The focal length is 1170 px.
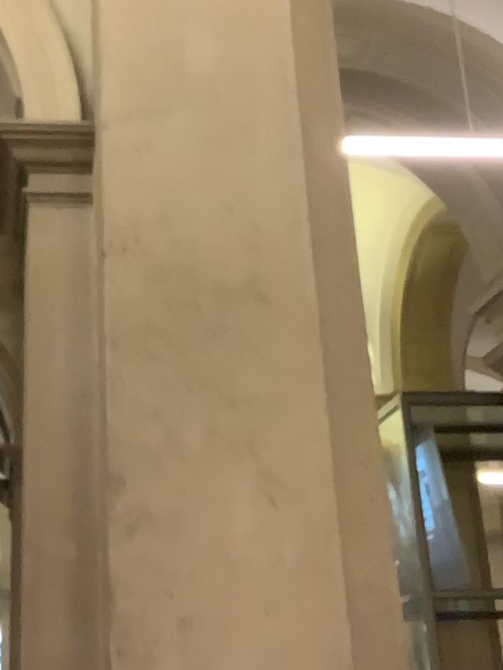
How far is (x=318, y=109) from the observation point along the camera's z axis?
320 centimetres

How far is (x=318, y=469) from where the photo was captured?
2.87 metres

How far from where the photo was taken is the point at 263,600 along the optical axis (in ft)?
8.86

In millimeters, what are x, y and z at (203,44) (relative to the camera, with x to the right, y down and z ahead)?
(-126, -781, 3105)

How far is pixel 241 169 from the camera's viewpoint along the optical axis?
3004 millimetres

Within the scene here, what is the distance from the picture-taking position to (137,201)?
2.94 m

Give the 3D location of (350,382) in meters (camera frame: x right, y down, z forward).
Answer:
(0.26, 0.12, 3.10)

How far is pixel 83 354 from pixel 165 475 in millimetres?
378

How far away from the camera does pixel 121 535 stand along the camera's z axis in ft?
9.11

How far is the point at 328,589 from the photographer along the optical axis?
2.77 metres

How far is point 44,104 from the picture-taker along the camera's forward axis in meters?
3.14

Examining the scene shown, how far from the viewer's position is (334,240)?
3.16 metres

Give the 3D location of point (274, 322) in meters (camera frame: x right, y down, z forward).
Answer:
(0.06, -0.03, 2.91)
